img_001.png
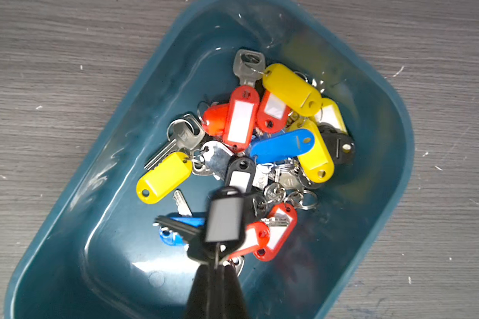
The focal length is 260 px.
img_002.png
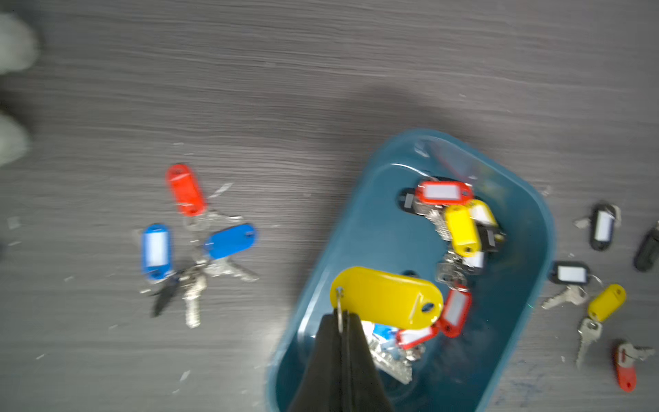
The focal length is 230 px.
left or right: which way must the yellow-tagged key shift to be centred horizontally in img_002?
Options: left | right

left

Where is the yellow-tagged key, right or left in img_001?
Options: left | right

left

